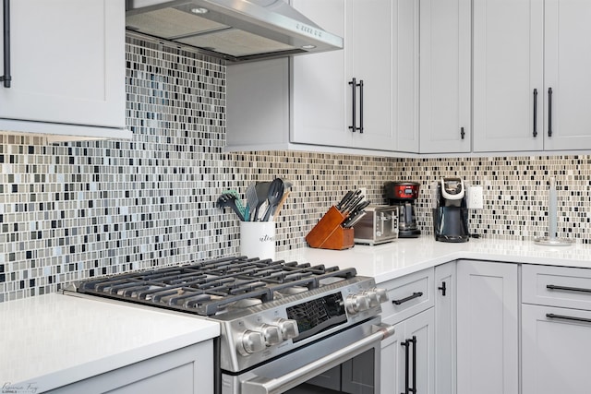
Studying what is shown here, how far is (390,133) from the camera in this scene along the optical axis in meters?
2.88

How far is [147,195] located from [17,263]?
0.52 metres

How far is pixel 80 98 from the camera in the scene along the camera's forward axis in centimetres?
146

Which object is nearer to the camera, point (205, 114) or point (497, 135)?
point (205, 114)

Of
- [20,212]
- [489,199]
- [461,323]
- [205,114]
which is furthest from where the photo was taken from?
[489,199]

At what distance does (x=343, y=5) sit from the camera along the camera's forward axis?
97.7 inches

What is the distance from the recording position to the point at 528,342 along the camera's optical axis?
2572 millimetres

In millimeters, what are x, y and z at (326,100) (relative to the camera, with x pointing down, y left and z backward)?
(-396, -126, -2395)

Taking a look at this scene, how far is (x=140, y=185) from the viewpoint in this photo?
204 centimetres

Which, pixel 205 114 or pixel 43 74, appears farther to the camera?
pixel 205 114

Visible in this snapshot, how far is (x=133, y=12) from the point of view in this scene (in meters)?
1.70

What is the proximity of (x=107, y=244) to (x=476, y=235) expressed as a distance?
218 cm

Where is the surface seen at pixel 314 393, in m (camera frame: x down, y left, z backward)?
(0.57, -0.05, -1.70)

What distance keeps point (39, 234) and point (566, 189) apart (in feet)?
8.55

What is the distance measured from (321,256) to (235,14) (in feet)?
3.77

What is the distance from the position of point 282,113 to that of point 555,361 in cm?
158

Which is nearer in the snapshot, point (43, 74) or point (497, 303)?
point (43, 74)

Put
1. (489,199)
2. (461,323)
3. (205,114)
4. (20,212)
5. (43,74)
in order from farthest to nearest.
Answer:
1. (489,199)
2. (461,323)
3. (205,114)
4. (20,212)
5. (43,74)

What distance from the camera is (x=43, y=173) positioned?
174cm

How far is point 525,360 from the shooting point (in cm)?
259

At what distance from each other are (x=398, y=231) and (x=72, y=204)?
1.87 meters

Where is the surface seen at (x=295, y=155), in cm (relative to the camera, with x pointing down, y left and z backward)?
(-20, 0, -279)

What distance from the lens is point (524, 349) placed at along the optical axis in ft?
8.47
